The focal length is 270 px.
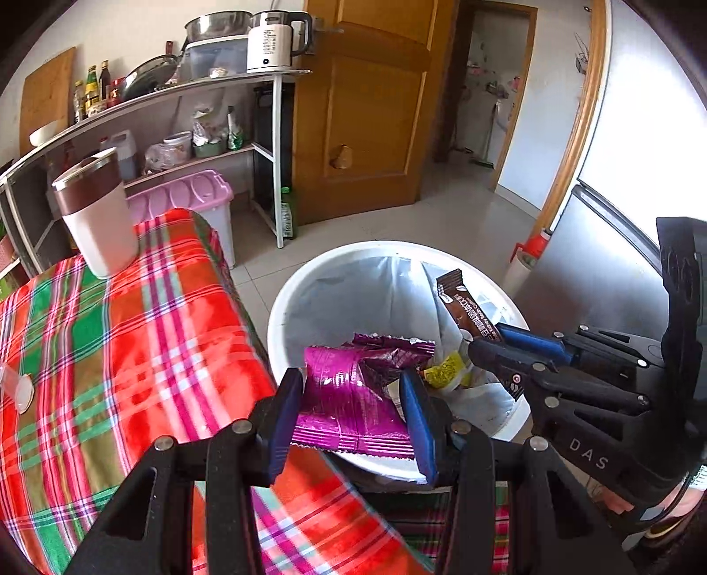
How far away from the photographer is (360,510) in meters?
0.126

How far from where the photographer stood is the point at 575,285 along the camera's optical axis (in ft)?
1.597

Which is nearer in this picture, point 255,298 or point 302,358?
point 302,358

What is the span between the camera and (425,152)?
51.21 inches

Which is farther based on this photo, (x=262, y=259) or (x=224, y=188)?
(x=262, y=259)

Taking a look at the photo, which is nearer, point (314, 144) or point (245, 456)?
point (245, 456)

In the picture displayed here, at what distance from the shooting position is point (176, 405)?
151mm

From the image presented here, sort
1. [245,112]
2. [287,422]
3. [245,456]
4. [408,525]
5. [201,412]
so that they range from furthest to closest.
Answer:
[245,112] > [408,525] > [201,412] > [287,422] > [245,456]

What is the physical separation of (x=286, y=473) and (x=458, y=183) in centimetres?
244.6

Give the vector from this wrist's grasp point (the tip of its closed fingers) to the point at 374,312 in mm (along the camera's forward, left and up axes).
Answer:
(196, -30, 24)

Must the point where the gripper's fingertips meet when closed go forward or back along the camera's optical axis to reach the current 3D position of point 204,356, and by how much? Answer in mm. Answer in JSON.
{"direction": "forward", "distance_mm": 49}

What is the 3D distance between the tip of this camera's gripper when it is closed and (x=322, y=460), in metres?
0.066

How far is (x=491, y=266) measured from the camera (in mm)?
1219

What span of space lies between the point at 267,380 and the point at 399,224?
51.67 inches

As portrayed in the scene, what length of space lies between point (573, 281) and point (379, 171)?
106.1 cm

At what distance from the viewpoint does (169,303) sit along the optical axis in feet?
0.690

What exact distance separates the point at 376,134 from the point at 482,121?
2.509m

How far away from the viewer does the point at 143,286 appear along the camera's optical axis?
0.721 feet

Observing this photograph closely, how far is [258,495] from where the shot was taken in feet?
0.405

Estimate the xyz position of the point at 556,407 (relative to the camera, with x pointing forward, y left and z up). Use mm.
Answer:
(81, -84, -42)

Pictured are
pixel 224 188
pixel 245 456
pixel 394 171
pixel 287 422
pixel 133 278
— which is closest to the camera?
pixel 245 456

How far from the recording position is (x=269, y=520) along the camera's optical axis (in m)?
0.114

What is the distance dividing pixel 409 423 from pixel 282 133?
1.164m

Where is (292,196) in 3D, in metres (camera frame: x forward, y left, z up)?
(1.046, 0.235, 0.446)

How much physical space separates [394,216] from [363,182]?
26.7 cm

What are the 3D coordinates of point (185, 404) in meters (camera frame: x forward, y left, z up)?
(0.153, 0.112, -0.069)

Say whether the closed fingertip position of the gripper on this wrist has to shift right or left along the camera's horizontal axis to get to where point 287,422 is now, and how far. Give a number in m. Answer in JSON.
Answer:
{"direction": "left", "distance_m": 0.022}
